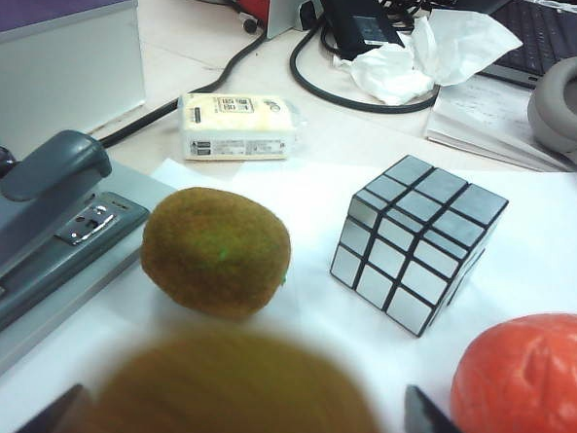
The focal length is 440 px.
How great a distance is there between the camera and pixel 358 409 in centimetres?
18.9

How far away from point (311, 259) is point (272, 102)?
13.6 cm

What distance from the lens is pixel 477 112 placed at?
42.7 cm

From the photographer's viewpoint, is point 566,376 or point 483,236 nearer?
point 566,376

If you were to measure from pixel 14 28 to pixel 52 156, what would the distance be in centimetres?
9.1

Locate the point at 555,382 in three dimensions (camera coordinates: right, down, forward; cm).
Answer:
(8.0, 5.0, 13.4)

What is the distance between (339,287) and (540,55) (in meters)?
0.45

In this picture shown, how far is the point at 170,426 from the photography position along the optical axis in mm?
171

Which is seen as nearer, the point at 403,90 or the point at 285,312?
the point at 285,312

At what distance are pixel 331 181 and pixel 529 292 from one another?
0.459ft

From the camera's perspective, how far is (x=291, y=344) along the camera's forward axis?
0.683ft

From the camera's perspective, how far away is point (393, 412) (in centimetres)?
19.0

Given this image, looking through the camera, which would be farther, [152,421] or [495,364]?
[152,421]

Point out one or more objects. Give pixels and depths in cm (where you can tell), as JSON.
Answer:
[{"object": "stapler", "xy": [36, 225], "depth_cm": 19.5}, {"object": "blurred kiwi", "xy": [232, 390], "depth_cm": 18.6}, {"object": "mirror cube", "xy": [417, 241]}, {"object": "orange fruit", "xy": [527, 379], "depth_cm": 13.9}]

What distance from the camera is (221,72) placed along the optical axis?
1.407ft

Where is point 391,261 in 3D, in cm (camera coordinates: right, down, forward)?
(4.9, 2.1, 20.9)

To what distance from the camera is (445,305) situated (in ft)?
0.74

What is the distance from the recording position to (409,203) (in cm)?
20.8
